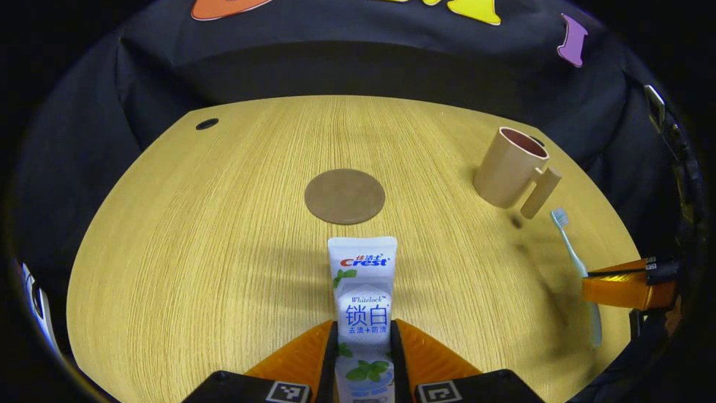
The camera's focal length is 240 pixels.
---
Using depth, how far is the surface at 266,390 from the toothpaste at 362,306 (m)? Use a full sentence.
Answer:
The distance from the surface at 266,390 to the toothpaste at 362,306 is 0.074 m.
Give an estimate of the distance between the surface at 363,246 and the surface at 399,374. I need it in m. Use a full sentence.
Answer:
Taking depth into account, the surface at 363,246 and the surface at 399,374 are 0.078 m apart.
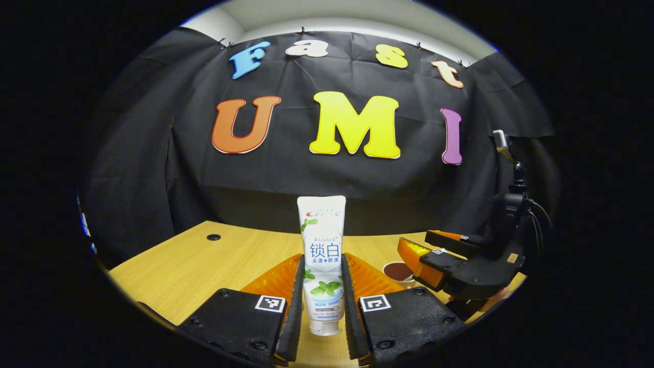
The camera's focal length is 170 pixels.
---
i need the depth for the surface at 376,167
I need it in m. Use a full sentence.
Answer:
The surface at 376,167 sits 0.603 m from the camera.
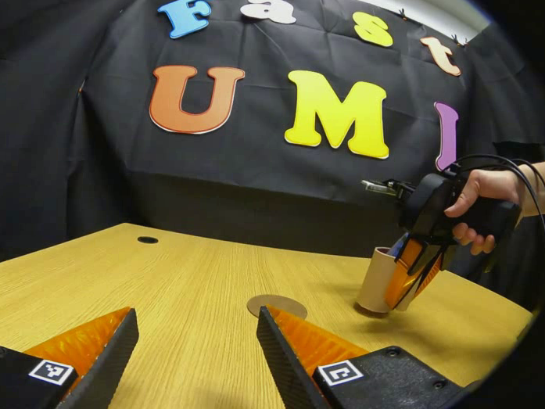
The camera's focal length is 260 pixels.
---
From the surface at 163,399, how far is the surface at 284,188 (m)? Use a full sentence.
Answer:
The real-world distance between the surface at 163,399 and the surface at 284,188 is approximately 0.656 m.
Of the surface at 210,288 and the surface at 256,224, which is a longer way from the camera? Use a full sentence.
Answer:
Comparing the surface at 256,224 and the surface at 210,288, the more distant object is the surface at 256,224.
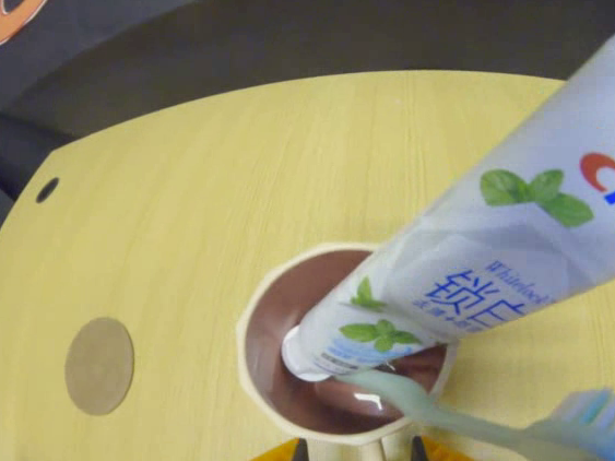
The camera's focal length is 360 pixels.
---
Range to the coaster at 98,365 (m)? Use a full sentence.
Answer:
From the viewpoint of this photo, the coaster at 98,365 is 0.222 m away.
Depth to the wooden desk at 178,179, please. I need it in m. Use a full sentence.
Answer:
The distance between the lens and the wooden desk at 178,179 is 0.339 m.
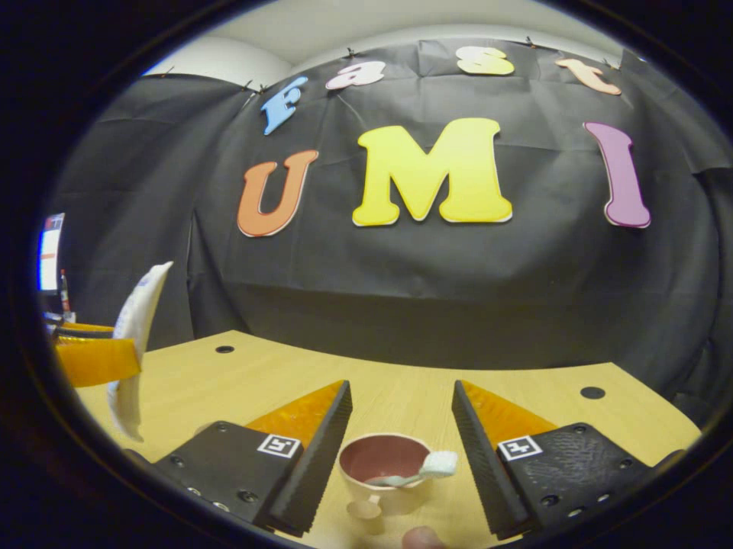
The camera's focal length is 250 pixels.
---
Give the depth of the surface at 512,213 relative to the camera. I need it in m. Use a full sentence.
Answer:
As far as I can tell, the surface at 512,213 is 0.409 m from the camera.
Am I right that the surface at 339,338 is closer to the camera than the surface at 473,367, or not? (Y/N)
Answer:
N
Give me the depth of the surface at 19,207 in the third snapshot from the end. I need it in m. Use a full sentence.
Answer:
The range from the camera to the surface at 19,207 in the third snapshot from the end is 0.452 m.
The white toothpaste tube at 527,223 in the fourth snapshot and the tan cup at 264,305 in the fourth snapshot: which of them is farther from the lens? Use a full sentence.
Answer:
In terms of distance to the camera, between the white toothpaste tube at 527,223 in the fourth snapshot and the tan cup at 264,305 in the fourth snapshot the larger belongs to the tan cup.
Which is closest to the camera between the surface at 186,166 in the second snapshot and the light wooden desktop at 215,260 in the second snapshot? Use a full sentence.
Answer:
Of the light wooden desktop at 215,260 in the second snapshot and the surface at 186,166 in the second snapshot, the one nearer the lens is the light wooden desktop at 215,260 in the second snapshot.
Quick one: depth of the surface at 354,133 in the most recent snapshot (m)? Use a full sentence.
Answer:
As far as I can tell, the surface at 354,133 in the most recent snapshot is 0.588 m from the camera.
